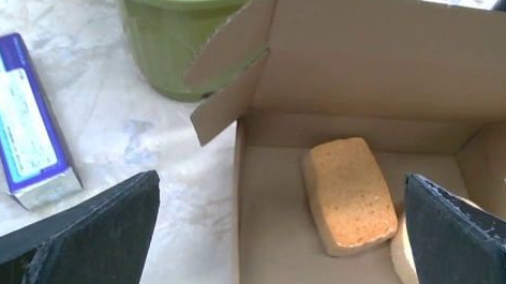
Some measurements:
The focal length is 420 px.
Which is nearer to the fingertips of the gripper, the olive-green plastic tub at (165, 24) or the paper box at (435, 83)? The paper box
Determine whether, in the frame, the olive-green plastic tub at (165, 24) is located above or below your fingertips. Above
